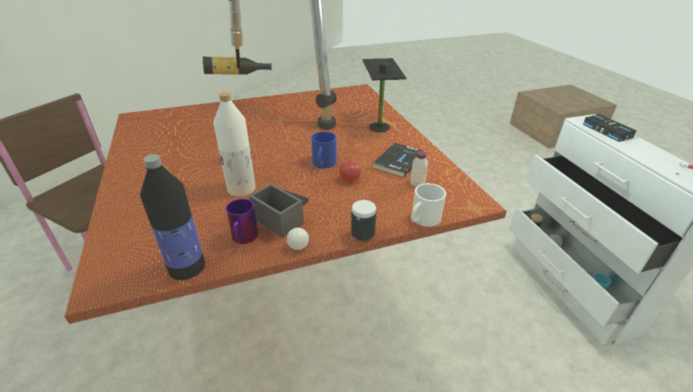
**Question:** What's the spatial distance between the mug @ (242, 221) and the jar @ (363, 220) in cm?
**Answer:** 30.8 centimeters

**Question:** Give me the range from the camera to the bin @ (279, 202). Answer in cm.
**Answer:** 114.7 centimeters

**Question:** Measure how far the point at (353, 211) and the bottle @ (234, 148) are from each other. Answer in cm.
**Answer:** 39.6 centimeters

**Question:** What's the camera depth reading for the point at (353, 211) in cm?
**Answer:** 102.7 centimeters

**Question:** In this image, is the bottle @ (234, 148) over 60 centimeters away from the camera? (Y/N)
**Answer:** Y

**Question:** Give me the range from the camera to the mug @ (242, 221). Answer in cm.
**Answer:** 101.0 centimeters

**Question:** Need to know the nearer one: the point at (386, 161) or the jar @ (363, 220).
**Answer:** the jar @ (363, 220)

